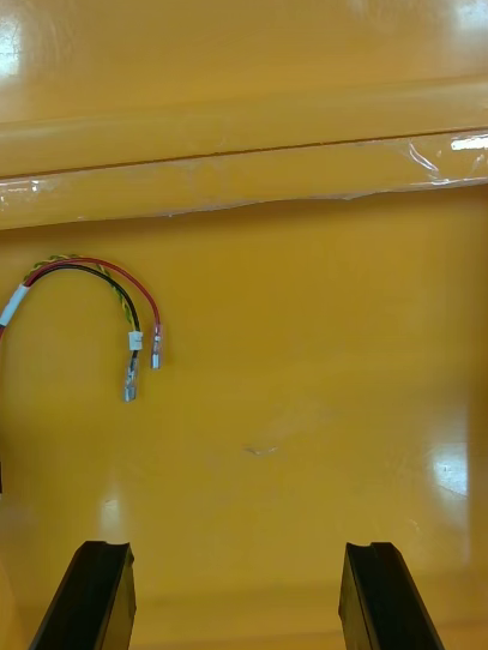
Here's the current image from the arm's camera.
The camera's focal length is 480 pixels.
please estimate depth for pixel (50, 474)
254mm
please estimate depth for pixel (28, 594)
280mm
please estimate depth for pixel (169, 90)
196mm
